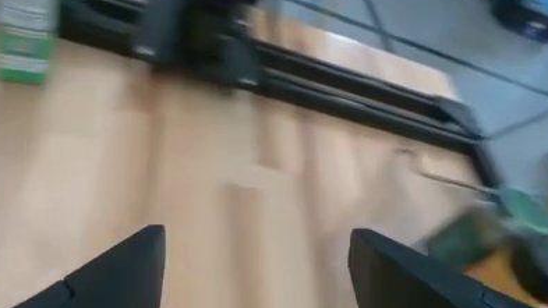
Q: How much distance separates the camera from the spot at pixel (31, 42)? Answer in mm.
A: 331
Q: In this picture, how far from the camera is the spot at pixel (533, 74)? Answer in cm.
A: 348.8
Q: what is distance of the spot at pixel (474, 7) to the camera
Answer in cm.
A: 397.2
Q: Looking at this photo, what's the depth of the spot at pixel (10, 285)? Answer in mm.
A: 258
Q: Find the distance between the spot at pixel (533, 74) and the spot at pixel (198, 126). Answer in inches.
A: 144.3
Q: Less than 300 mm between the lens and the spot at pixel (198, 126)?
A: Nope.
